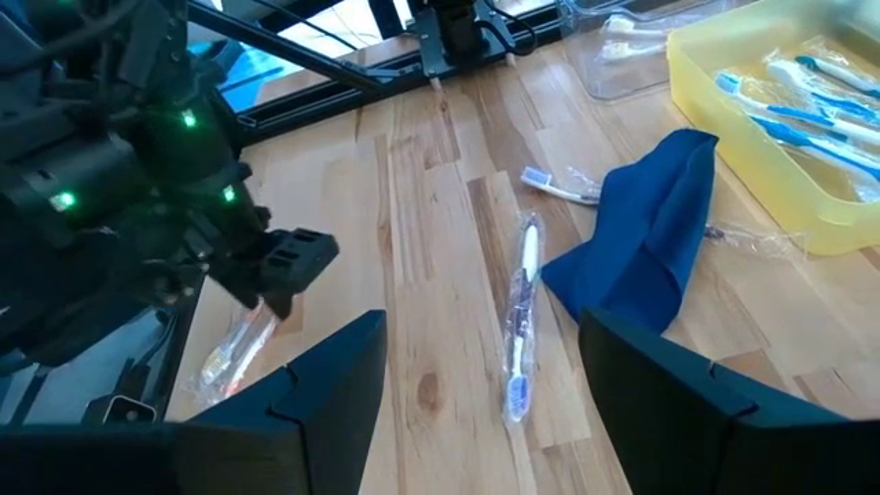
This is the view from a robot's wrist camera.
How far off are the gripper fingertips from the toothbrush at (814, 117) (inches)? 17 inches
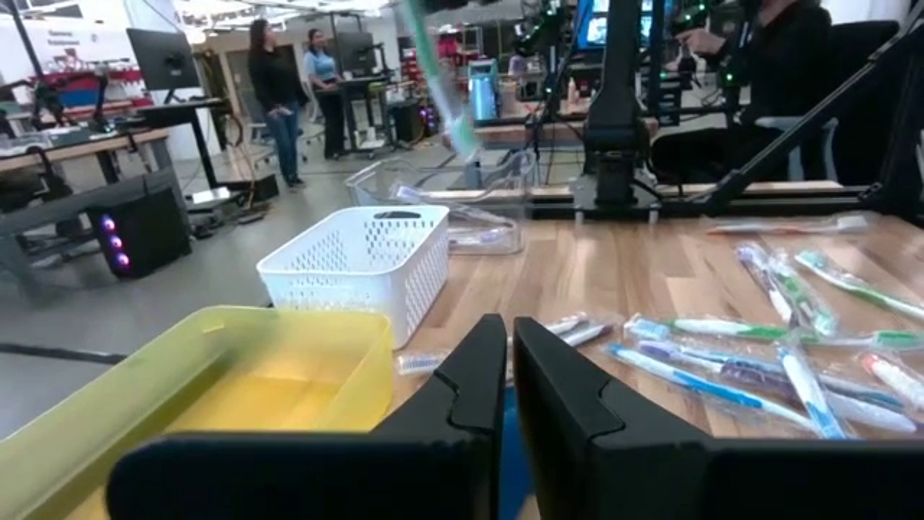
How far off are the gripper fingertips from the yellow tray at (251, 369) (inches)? 15 inches
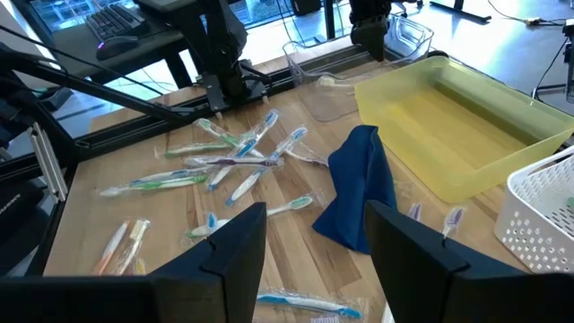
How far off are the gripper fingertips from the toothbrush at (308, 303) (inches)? 10 inches
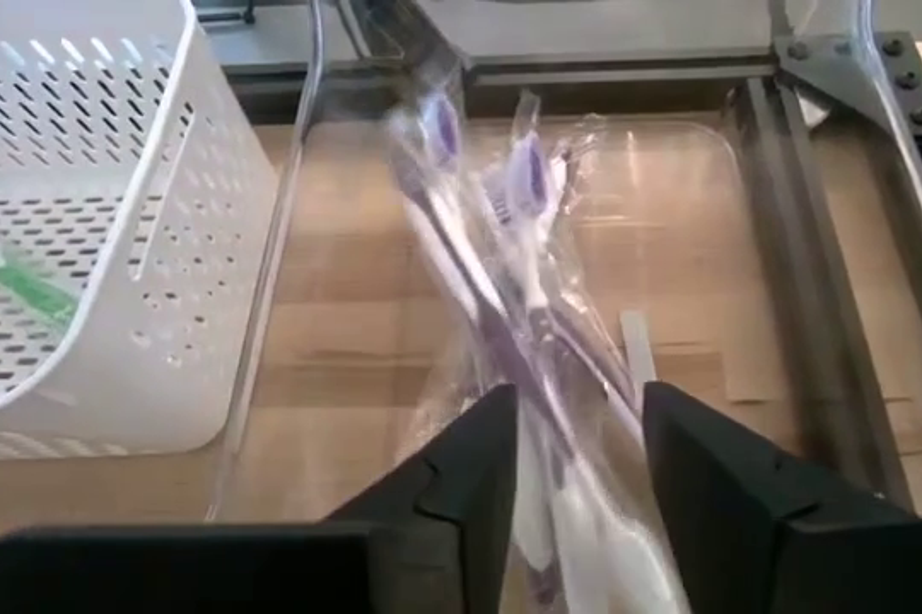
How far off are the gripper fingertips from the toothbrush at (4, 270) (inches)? 10 inches
